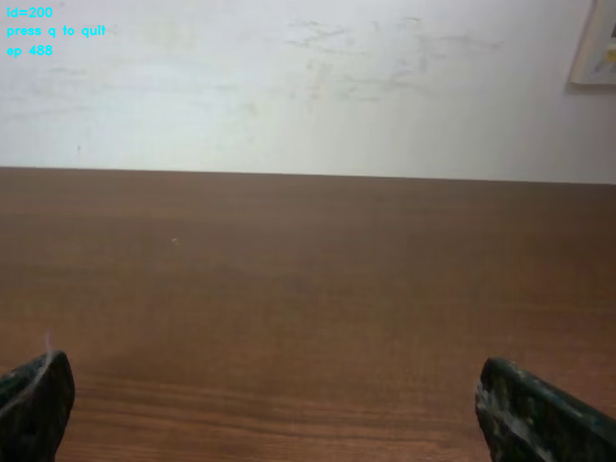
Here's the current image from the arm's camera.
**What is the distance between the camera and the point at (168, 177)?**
approximately 23.8 inches

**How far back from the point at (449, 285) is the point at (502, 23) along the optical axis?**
approximately 4.6 inches

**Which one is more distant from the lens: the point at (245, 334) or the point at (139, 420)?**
the point at (245, 334)

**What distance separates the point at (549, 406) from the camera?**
approximately 3.0 inches

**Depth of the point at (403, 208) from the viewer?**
approximately 21.4 inches

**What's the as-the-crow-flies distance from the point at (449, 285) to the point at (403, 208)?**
approximately 6.2 inches

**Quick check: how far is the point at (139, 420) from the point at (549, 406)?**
approximately 10.3 inches

